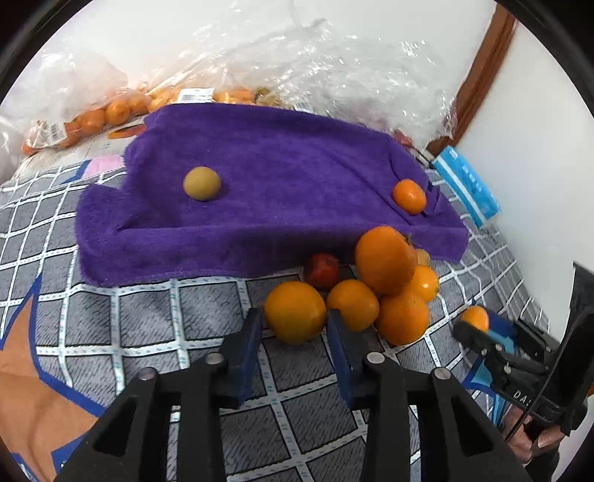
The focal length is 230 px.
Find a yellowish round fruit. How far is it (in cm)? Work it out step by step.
Position in the image: (293, 307)
Edges: (285, 282), (306, 340)
Apparent size = √((306 - 285)² + (340 - 282)²) = 62 px
Physical size ≈ 3.3 cm
Depth = focal length · physical size / apparent size = 230 · 3.3 / 62 = 12.2 cm
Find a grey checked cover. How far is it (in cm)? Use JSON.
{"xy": [296, 431], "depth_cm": 9.5}
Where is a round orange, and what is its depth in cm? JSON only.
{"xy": [357, 303], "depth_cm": 12.7}
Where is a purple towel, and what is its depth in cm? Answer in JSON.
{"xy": [308, 183], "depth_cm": 21.5}
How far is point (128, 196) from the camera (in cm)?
10.1
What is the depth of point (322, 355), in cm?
12.7
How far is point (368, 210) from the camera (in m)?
0.218
